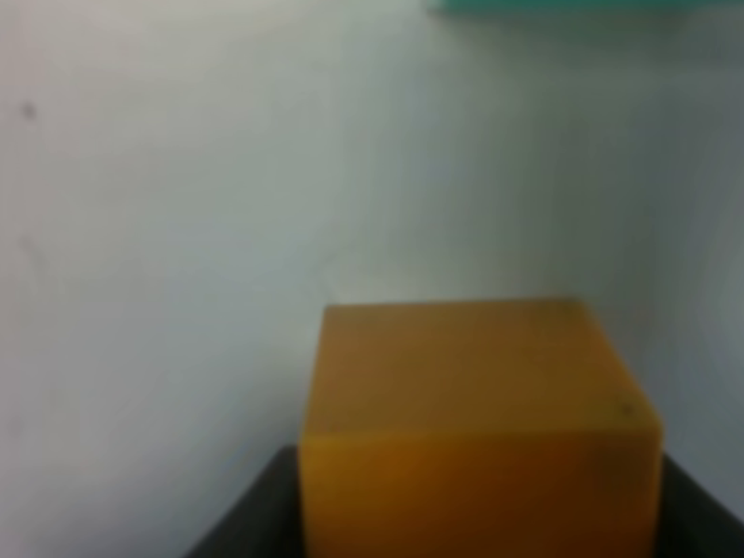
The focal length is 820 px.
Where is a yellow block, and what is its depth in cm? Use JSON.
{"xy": [483, 439], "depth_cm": 10.2}
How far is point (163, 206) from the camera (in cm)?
11.9
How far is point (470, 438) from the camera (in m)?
0.101
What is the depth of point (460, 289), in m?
0.132
